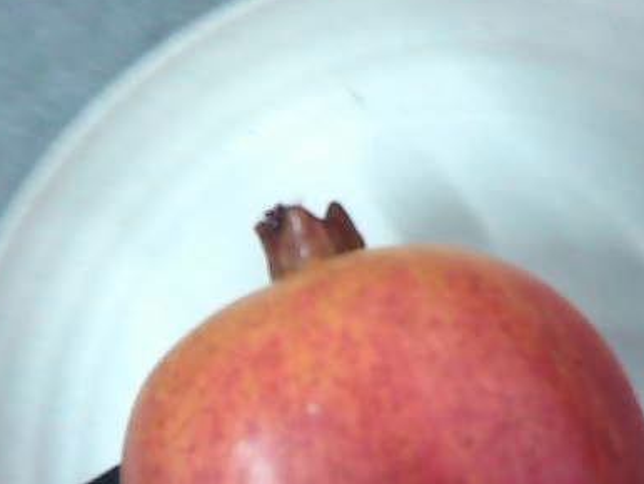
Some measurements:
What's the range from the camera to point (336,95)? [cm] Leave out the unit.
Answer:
17.3
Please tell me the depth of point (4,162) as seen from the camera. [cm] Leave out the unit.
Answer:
20.3
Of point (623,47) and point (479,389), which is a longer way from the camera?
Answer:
point (623,47)
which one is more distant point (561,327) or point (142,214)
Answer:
point (142,214)
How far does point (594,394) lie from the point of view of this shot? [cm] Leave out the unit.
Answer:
8.6
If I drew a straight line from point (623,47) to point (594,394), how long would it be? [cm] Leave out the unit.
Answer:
9.0
